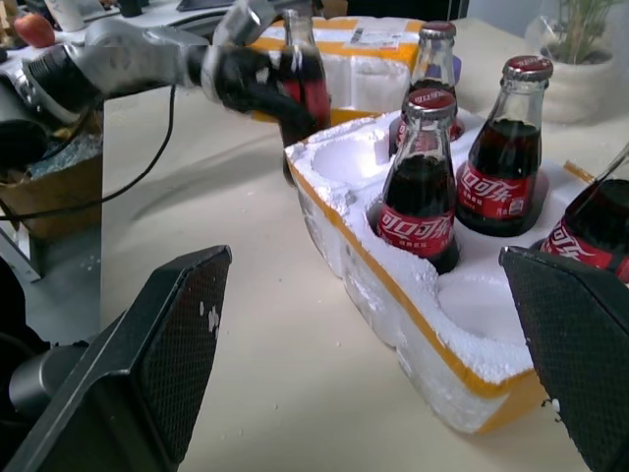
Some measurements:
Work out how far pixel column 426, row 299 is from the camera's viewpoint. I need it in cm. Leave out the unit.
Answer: 21.4
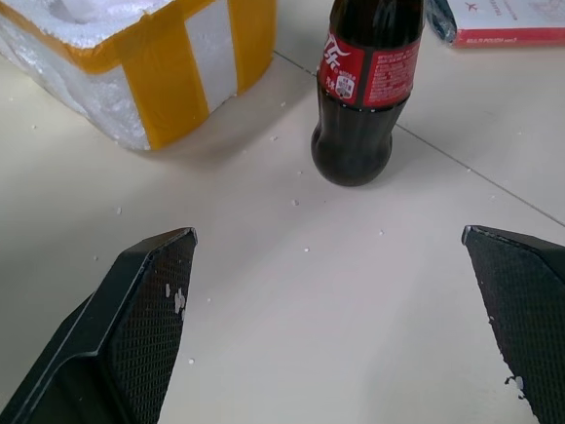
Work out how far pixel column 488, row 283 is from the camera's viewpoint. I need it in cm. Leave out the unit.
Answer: 9.2
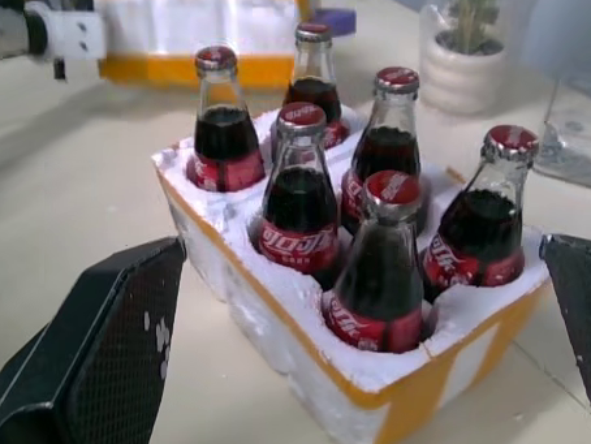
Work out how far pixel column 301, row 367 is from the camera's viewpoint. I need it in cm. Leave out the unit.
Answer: 29.7
